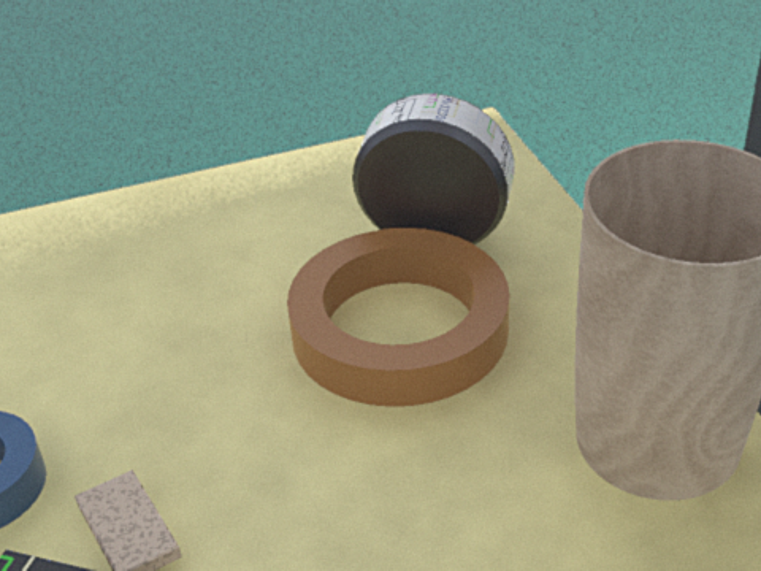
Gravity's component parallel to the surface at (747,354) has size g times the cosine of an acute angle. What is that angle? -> about 1 deg
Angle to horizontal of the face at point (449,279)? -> about 90 deg
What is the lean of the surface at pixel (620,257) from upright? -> about 0 deg
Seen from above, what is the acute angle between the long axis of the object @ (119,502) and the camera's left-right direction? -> about 59 deg
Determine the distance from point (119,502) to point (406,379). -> about 5 inches
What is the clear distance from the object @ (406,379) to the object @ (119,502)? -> about 4 inches
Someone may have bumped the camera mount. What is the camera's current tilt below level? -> about 39 deg
